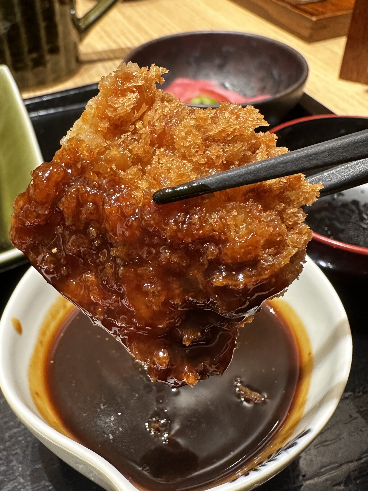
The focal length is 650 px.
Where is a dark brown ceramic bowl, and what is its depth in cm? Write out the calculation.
Location: (232, 66)
Opposite edges: (135, 48), (304, 82)
Size in pixels = sqrt((304 - 135)^2 + (82 - 48)^2) = 172 px
Real size: about 9.6 cm
Distance from the camera = focal length * real size / size in pixels = 650 * 9.6 / 172 = 36.3 cm
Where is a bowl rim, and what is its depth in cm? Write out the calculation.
Location: (243, 34)
Opposite edges: (134, 47), (307, 74)
Size in pixels = sqrt((307 - 134)^2 + (74 - 47)^2) = 175 px
Real size: about 9.1 cm
Distance from the camera = focal length * real size / size in pixels = 650 * 9.1 / 175 = 33.8 cm
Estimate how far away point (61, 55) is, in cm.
35.9
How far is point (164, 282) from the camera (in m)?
0.198
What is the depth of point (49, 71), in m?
0.361
